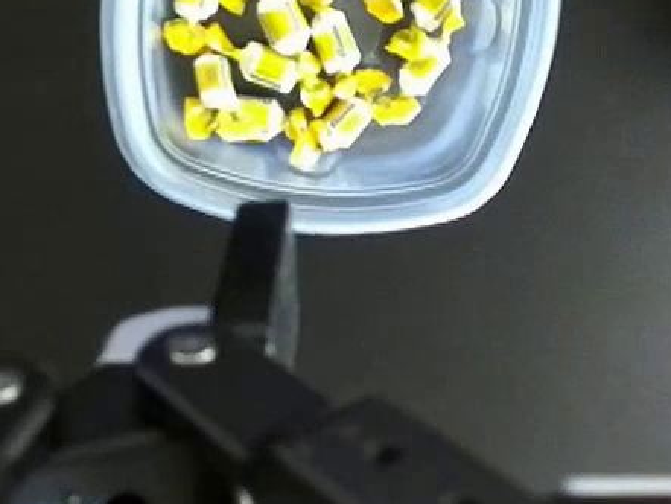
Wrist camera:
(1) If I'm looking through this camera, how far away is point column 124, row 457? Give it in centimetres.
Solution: 11.5
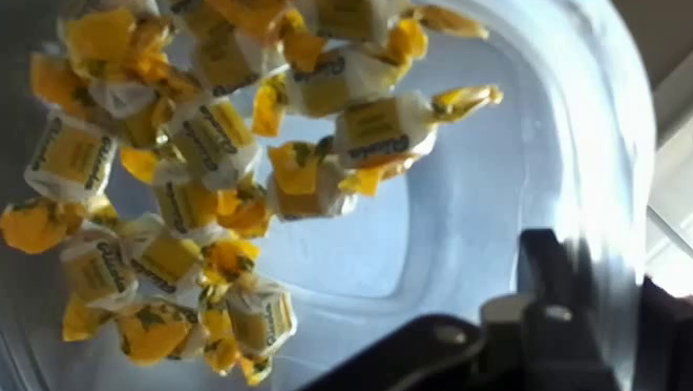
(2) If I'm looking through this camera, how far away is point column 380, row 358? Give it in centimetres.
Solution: 11.3
